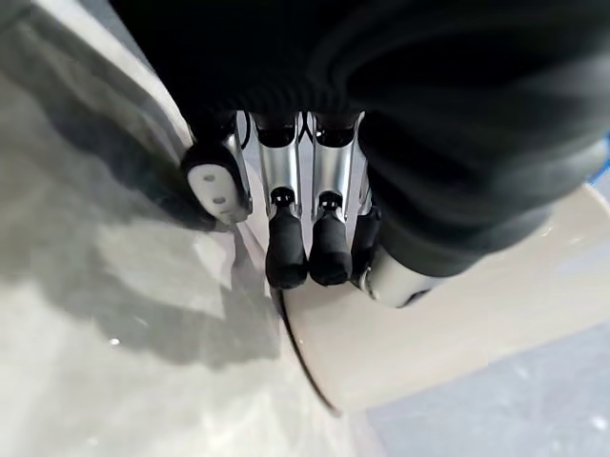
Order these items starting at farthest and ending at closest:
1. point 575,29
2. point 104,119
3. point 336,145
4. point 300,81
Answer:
point 336,145 > point 104,119 > point 300,81 > point 575,29

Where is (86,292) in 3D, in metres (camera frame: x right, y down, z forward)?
(-0.043, 0.009, 0.057)

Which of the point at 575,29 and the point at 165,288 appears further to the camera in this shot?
the point at 165,288

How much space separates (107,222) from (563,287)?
173 millimetres

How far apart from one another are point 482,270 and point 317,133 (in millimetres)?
95

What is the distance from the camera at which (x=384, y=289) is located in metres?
0.10

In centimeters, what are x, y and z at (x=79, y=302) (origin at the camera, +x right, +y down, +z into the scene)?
(-4.2, 1.0, 5.5)

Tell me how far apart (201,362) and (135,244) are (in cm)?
3.6

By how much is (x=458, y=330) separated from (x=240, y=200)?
0.364ft

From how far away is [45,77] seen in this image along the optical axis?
0.07 meters

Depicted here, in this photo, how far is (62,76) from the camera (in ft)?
0.26

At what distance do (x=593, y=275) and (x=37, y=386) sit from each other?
18.7cm

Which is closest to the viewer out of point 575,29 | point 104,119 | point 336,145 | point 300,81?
point 575,29

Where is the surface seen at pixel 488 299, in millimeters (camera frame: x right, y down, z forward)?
(80, 24, 133)

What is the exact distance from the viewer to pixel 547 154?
0.155ft

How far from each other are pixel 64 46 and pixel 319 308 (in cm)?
13.2

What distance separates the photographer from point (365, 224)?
4.91 inches

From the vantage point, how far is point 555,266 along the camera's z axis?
0.13 m

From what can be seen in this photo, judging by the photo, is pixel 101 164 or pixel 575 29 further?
pixel 101 164

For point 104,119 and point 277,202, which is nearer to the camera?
point 104,119

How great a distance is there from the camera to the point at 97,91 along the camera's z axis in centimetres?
9.2

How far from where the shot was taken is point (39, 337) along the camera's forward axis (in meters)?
0.04

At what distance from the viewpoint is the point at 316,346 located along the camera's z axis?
143mm
